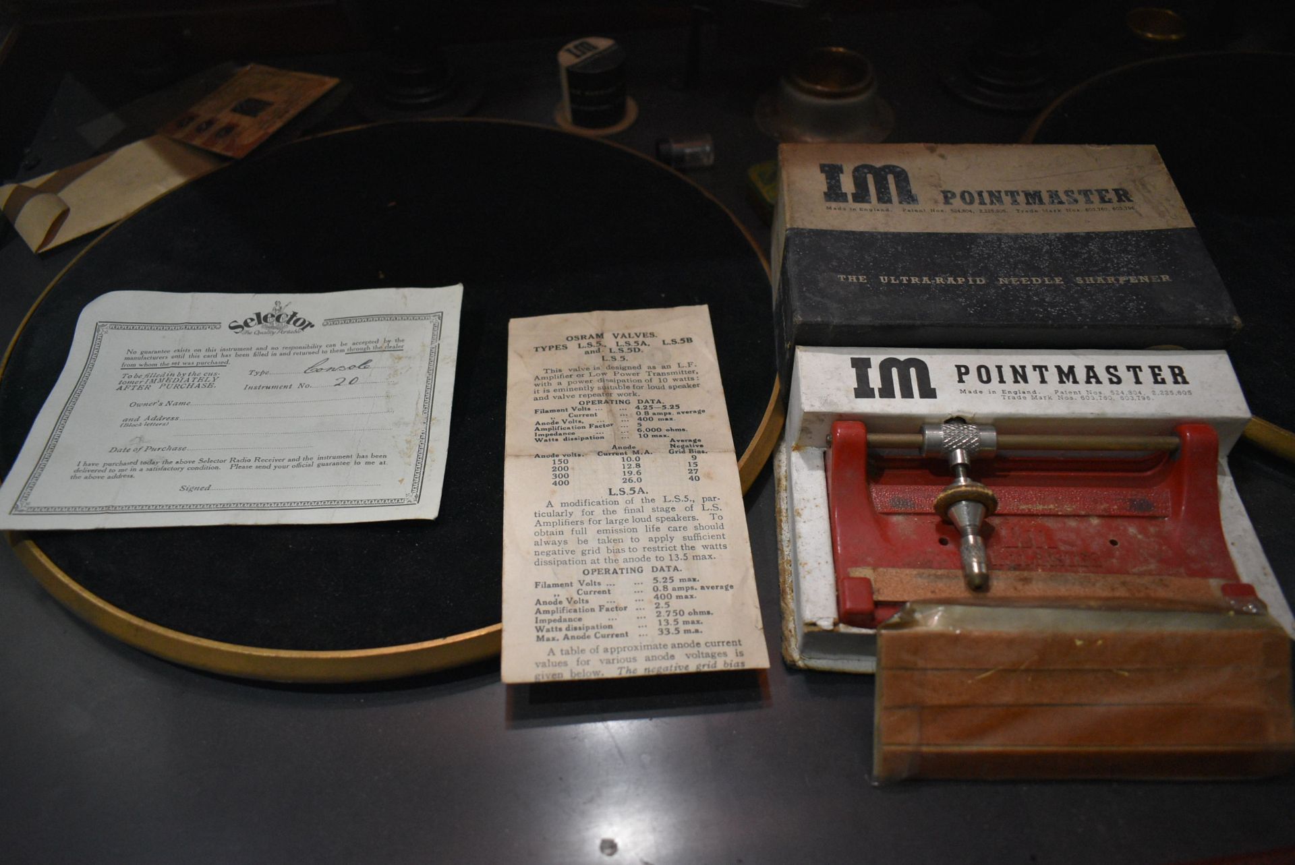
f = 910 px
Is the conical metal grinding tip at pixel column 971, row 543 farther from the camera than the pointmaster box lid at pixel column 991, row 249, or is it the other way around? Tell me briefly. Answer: The farther one is the pointmaster box lid.
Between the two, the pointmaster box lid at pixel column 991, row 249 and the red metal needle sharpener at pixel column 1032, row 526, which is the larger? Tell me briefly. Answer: The pointmaster box lid is physically larger.
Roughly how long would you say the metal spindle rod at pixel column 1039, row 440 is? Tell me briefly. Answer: Roughly 10.5 cm at its longest.
